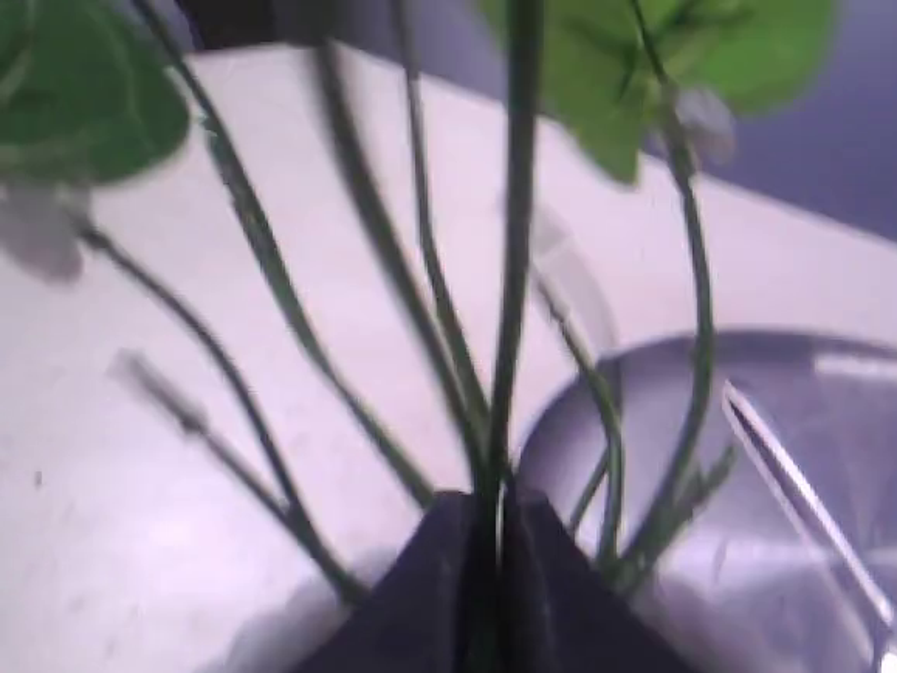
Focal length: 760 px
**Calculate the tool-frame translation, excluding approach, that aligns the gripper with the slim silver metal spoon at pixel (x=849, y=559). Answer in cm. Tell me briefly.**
Move 12.9 cm right and 9.7 cm down.

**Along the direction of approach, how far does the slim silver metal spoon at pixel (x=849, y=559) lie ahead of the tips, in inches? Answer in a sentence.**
Ignoring sideways offset, the slim silver metal spoon at pixel (x=849, y=559) is ahead of the fingertips along the tool axis by 5.0 in.

